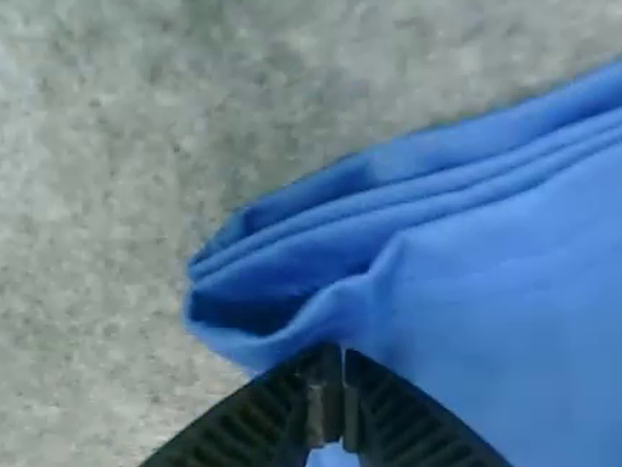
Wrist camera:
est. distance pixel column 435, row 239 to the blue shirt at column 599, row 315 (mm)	38
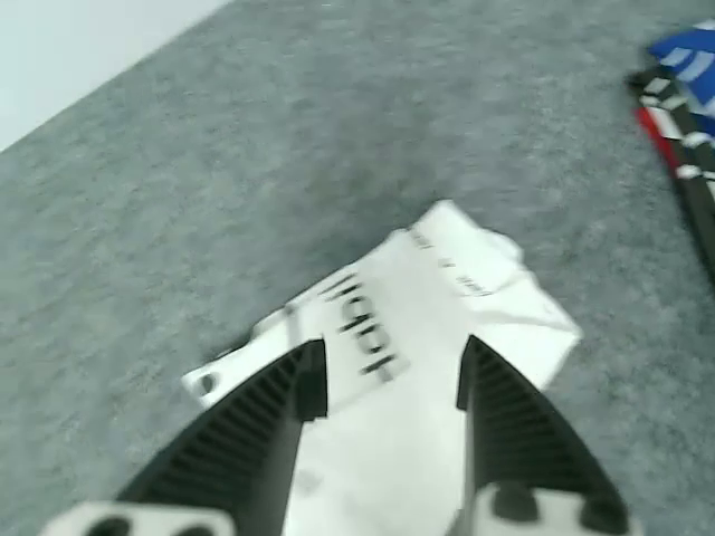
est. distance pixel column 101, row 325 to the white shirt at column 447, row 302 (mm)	189
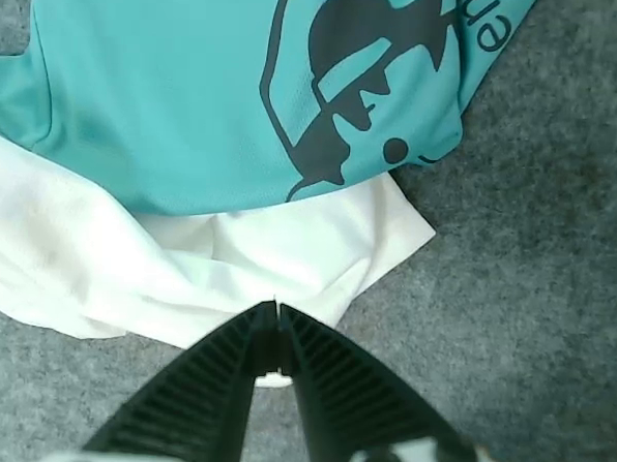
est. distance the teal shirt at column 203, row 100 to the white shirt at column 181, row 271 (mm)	65
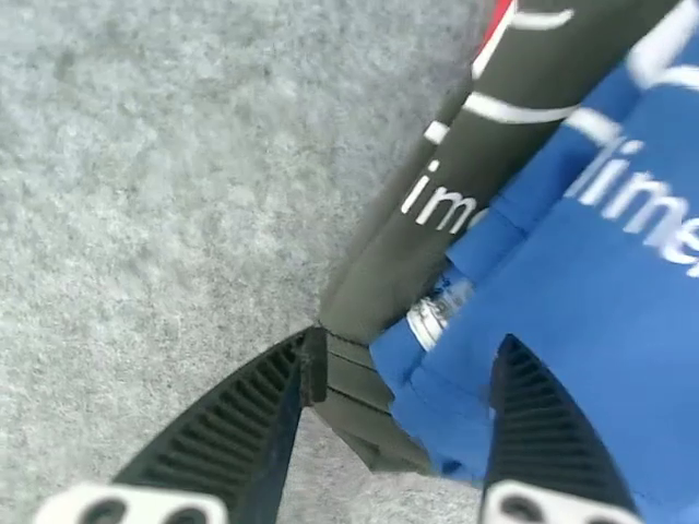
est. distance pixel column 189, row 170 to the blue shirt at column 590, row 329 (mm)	136
